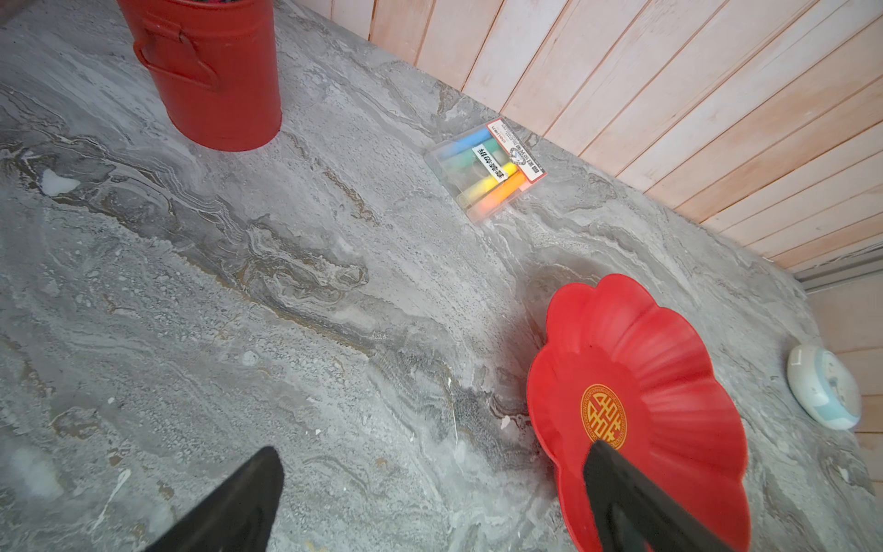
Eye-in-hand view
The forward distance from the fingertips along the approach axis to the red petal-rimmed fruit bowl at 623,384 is 18.7 centimetres.
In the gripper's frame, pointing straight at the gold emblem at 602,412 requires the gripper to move down.
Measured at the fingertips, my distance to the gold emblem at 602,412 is 28.4 centimetres.
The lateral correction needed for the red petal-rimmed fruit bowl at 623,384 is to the right.
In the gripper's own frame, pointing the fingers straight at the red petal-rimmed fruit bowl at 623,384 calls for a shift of 20.4 centimetres to the right and 15.3 centimetres down.
